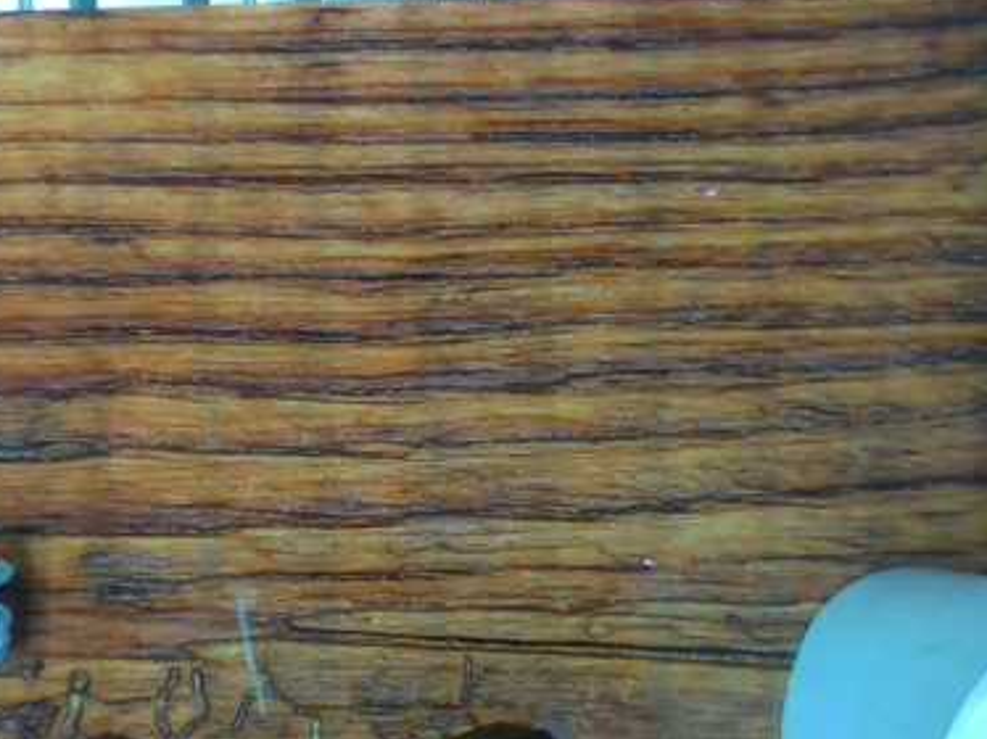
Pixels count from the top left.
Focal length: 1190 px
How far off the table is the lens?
about 42.6 cm

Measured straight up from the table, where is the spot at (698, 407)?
about 0.0 cm

